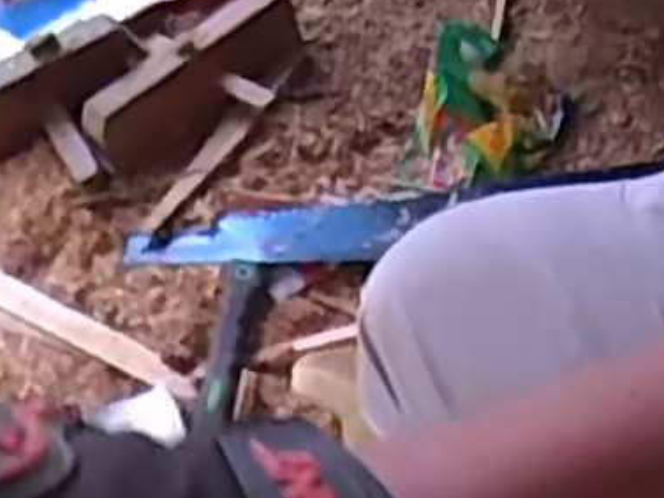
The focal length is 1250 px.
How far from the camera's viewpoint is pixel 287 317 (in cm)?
86.1

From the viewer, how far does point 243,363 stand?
85.3cm

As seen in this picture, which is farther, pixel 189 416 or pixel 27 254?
pixel 27 254

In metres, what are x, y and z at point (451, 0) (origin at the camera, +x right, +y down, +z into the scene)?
(0.100, -0.207, 1.034)

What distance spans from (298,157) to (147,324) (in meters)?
0.170

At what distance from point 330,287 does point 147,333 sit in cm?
12.9

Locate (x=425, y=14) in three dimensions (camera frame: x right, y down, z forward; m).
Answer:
(0.078, -0.194, 1.033)

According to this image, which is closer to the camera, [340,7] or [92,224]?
[92,224]

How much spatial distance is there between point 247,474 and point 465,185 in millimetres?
673

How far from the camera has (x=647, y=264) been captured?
552 mm

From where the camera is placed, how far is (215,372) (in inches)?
33.41

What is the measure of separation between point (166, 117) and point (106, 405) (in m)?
0.234

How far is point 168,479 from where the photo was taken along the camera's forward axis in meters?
0.250

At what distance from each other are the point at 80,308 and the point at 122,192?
101mm

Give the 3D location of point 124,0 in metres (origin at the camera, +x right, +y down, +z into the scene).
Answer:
(-0.176, -0.211, 1.076)

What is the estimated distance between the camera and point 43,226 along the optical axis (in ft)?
3.041

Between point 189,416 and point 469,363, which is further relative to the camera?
point 189,416

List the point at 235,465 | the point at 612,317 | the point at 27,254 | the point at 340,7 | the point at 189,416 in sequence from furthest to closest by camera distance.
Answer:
the point at 340,7 → the point at 27,254 → the point at 189,416 → the point at 612,317 → the point at 235,465

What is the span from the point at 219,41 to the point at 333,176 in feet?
0.484

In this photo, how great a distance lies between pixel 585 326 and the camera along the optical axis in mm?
555

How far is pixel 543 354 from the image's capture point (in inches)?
21.97

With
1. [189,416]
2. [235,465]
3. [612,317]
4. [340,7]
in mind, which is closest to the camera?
[235,465]

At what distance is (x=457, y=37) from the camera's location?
0.933 metres
